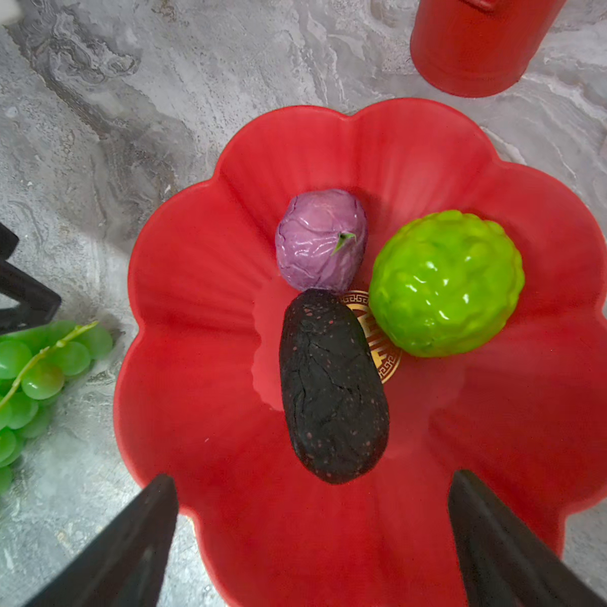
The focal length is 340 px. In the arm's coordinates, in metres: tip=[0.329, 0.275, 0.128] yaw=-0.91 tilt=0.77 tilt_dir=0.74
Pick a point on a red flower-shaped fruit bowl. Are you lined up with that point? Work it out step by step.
Red flower-shaped fruit bowl: at (526, 412)
Where the gripper would land, going straight down: (315, 460)
Gap right in the picture ≈ 0.110 m
Gap up in the picture ≈ 0.019 m
Picture right, in the arm's axes = (cos(yaw), sin(yaw)) = (cos(-0.91), sin(-0.91)) = (0.614, -0.790)
Picture up, in the arm's axes = (-sin(yaw), cos(yaw)) = (0.790, 0.614)
Move = gap right × picture right + gap up × picture up = 0.110 × (0.614, -0.790) + 0.019 × (0.790, 0.614) = (0.083, -0.075) m
Target = tip + move = (0.329, 0.275) + (0.083, -0.075) = (0.412, 0.200) m
Distance to move = √(0.083² + (-0.075)²) = 0.112 m
Lined up (within 0.02 m)? 0.112 ≥ 0.02, so no
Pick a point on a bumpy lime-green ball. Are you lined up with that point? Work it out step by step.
Bumpy lime-green ball: at (449, 276)
Where the gripper would land, going straight down: (315, 460)
Gap right in the picture ≈ 0.061 m
Gap up in the picture ≈ 0.073 m
Picture right, in the arm's axes = (cos(yaw), sin(yaw)) = (cos(-0.91), sin(-0.91)) = (0.614, -0.790)
Picture up, in the arm's axes = (-sin(yaw), cos(yaw)) = (0.790, 0.614)
Move = gap right × picture right + gap up × picture up = 0.061 × (0.614, -0.790) + 0.073 × (0.790, 0.614) = (0.095, -0.003) m
Target = tip + move = (0.329, 0.275) + (0.095, -0.003) = (0.424, 0.272) m
Distance to move = √(0.095² + (-0.003)²) = 0.095 m
Lined up (within 0.02 m)? 0.095 ≥ 0.02, so no
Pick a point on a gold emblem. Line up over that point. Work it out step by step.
Gold emblem: at (385, 352)
Where the gripper would land, going straight down: (315, 460)
Gap right in the picture ≈ 0.041 m
Gap up in the picture ≈ 0.051 m
Picture right, in the arm's axes = (cos(yaw), sin(yaw)) = (cos(-0.91), sin(-0.91)) = (0.614, -0.790)
Picture up, in the arm's axes = (-sin(yaw), cos(yaw)) = (0.790, 0.614)
Move = gap right × picture right + gap up × picture up = 0.041 × (0.614, -0.790) + 0.051 × (0.790, 0.614) = (0.065, -0.001) m
Target = tip + move = (0.329, 0.275) + (0.065, -0.001) = (0.394, 0.274) m
Distance to move = √(0.065² + (-0.001)²) = 0.065 m
Lined up to begin with (within 0.02 m)? 0.065 ≥ 0.02, so no
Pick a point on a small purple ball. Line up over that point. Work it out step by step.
Small purple ball: at (320, 232)
Where the gripper would land, going straight down: (315, 460)
Gap right in the picture ≈ 0.004 m
Gap up in the picture ≈ 0.102 m
Picture right, in the arm's axes = (cos(yaw), sin(yaw)) = (cos(-0.91), sin(-0.91)) = (0.614, -0.790)
Picture up, in the arm's axes = (-sin(yaw), cos(yaw)) = (0.790, 0.614)
Move = gap right × picture right + gap up × picture up = 0.004 × (0.614, -0.790) + 0.102 × (0.790, 0.614) = (0.083, 0.059) m
Target = tip + move = (0.329, 0.275) + (0.083, 0.059) = (0.412, 0.334) m
Distance to move = √(0.083² + 0.059²) = 0.102 m
Lined up to begin with (within 0.02 m)? 0.102 ≥ 0.02, so no
